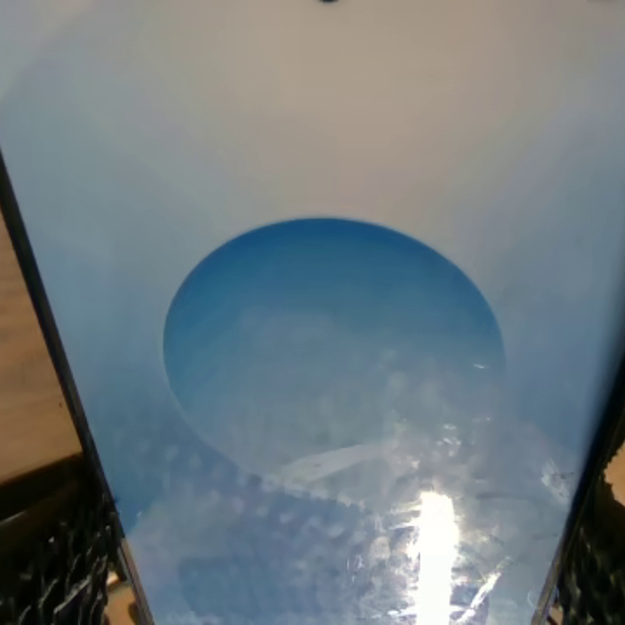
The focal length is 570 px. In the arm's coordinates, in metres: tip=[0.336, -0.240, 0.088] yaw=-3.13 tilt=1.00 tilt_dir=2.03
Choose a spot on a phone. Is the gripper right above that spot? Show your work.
Phone: at (349, 197)
Where the gripper would land: (335, 512)
Gap right in the picture ≈ 0.022 m
Gap up in the picture ≈ 0.043 m
Picture right, in the arm's axes = (cos(yaw), sin(yaw)) = (cos(-3.13), sin(-3.13)) = (-1.000, -0.012)
Picture up, in the arm's axes = (-sin(yaw), cos(yaw)) = (0.012, -1.000)
Move = gap right × picture right + gap up × picture up = 0.022 × (-1.000, -0.012) + 0.043 × (0.012, -1.000) = (-0.021, -0.043) m
New position = tip + move = (0.336, -0.240) + (-0.021, -0.043) = (0.315, -0.283) m
Distance to move = √((-0.021)² + (-0.043)²) = 0.048 m
Lined up (within 0.02 m)? 0.048 ≥ 0.02, so no
